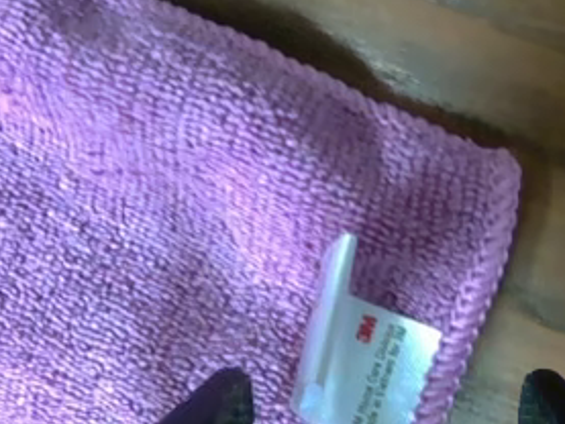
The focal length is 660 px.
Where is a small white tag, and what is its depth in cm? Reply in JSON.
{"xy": [372, 347], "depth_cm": 11.3}
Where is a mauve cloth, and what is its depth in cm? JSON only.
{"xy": [54, 180], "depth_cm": 12.3}
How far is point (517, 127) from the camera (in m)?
0.104
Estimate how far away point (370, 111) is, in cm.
10.7
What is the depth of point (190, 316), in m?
0.122
